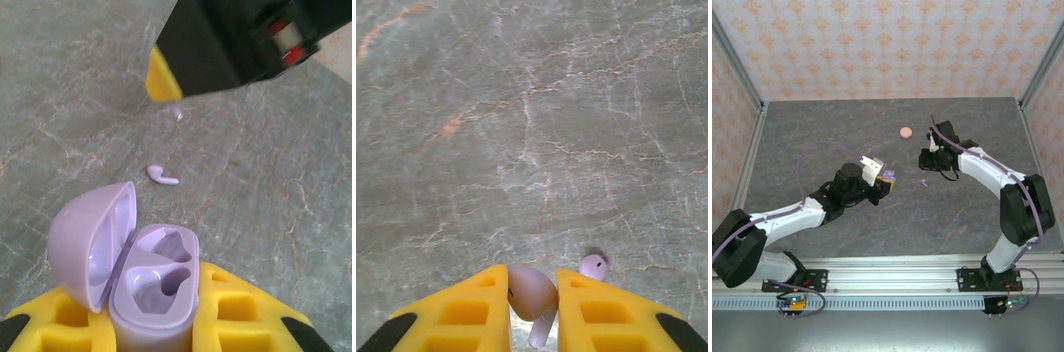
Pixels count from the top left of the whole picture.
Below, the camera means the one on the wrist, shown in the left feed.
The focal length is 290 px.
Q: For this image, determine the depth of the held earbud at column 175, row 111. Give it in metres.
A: That's 0.347 m.
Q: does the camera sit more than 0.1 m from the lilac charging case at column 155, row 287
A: No
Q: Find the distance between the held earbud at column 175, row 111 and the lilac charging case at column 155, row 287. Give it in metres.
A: I get 0.294 m.
